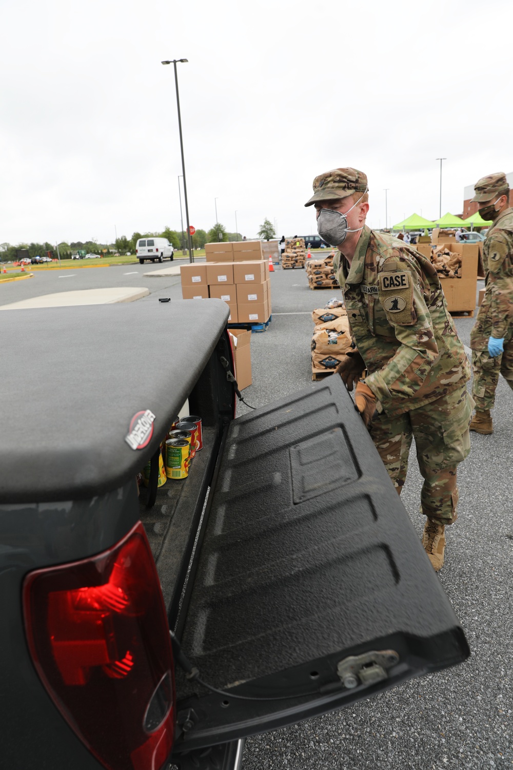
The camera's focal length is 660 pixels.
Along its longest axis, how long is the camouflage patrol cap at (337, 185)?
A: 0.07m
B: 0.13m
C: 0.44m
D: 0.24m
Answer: D
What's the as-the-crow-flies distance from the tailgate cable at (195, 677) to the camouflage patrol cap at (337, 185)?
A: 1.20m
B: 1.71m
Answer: B
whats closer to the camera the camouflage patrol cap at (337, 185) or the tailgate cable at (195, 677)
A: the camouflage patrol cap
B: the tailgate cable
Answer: B
